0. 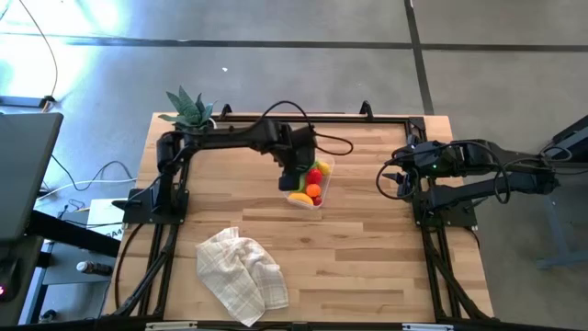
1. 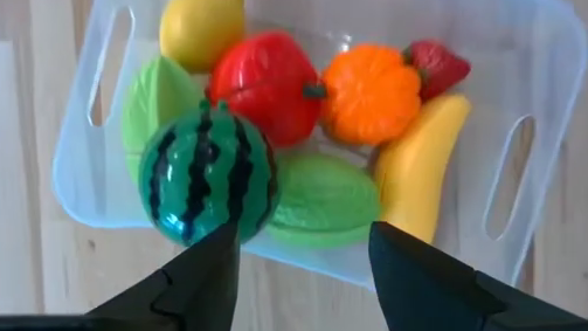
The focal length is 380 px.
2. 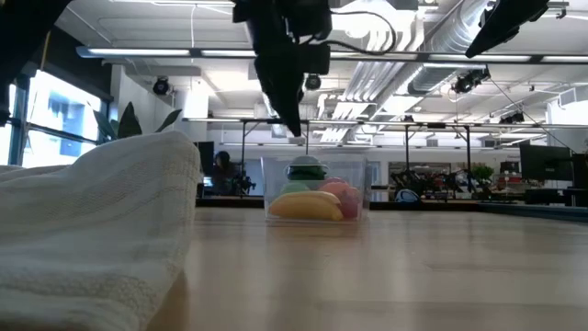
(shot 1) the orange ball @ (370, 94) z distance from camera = 18.5 centimetres.
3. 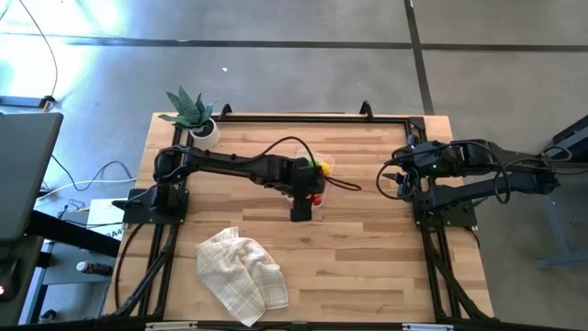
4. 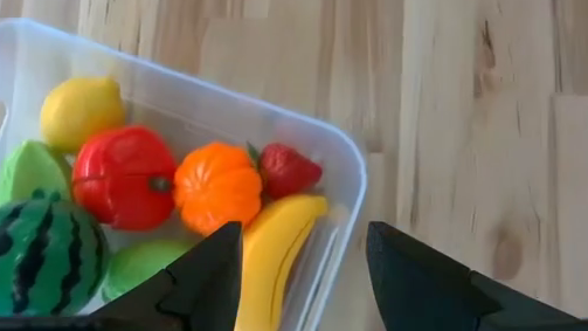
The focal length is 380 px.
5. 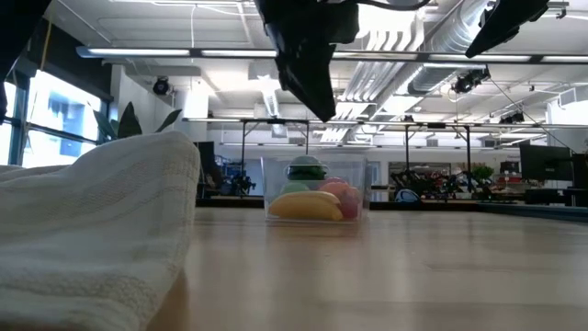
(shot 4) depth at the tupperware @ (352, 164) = 23.4 centimetres.
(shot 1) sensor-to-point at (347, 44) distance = 22.5 centimetres.
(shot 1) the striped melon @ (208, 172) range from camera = 14.1 centimetres.
